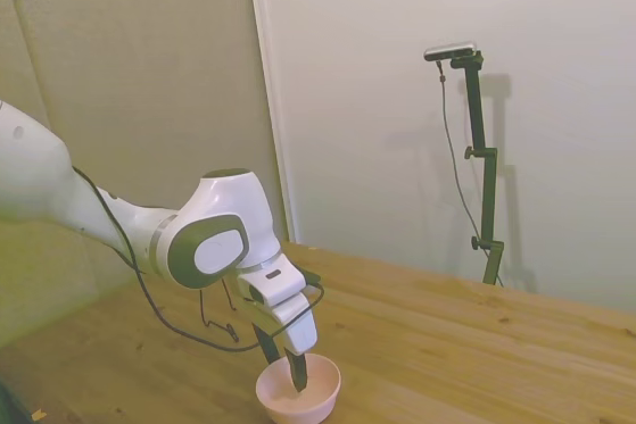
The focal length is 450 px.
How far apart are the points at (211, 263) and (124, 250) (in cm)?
14.2
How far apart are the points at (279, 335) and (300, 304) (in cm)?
7.0
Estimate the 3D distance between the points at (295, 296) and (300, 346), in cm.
6.5
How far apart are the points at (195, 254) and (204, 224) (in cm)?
3.7
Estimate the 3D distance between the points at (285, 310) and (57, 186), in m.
0.307
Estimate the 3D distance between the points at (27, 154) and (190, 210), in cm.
19.7
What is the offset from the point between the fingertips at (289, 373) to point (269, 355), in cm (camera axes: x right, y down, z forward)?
-3.5, -2.0, 2.3
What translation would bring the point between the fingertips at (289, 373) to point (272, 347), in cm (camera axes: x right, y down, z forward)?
-2.9, -3.2, 2.5
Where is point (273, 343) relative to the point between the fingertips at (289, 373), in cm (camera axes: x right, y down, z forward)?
-2.7, -3.8, 2.6
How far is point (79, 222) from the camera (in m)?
0.549
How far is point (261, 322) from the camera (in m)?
0.674
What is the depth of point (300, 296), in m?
0.602
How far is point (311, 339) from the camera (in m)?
0.600
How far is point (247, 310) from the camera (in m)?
0.710
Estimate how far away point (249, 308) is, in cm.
69.7
